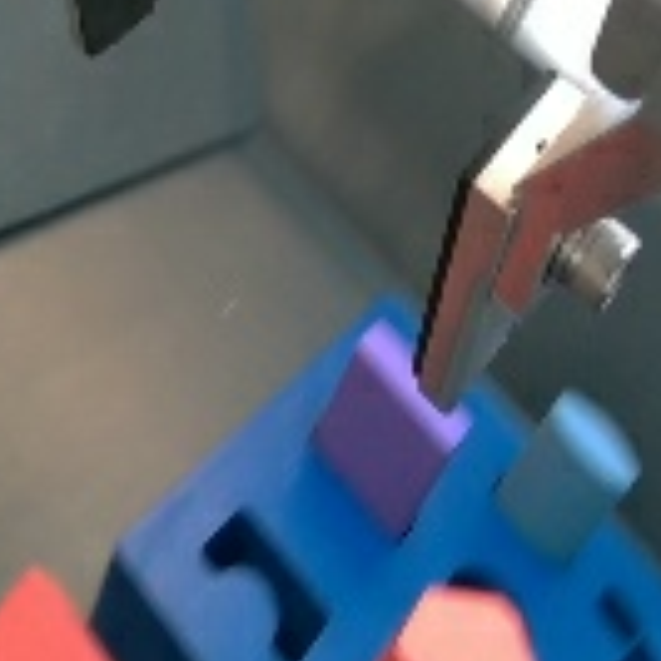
[request] the depth at the spot at pixel 12,12? No need to be exact.
[reply] ~17 in
[request] Kindly provide the distance between the spot at pixel 564,211 and the spot at pixel 524,618. No need to be exact.
[reply] ~12 in
[request] camera to the spot at pixel 519,216 distance pls
No need to be exact.
[reply] ~4 in
[request] Check if the spot at pixel 315,27 is closer to camera than the spot at pixel 186,628.
[reply] No
[request] the depth at the spot at pixel 524,618? No need to be exact.
[reply] ~15 in
[request] Tell me how far into the scene the spot at pixel 564,211 sits, measured from the camera. No need to be exact.
[reply] ~4 in
